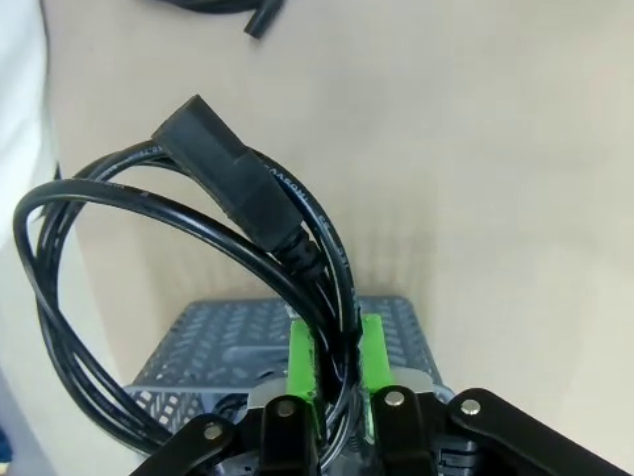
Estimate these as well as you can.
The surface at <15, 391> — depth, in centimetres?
172.5 cm

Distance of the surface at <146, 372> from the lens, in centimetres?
30.0 cm

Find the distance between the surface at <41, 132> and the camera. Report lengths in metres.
0.342 m

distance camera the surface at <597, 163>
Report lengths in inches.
13.2 in

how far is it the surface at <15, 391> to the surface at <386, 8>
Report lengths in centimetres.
214.5 cm

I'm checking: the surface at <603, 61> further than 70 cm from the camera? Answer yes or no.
no

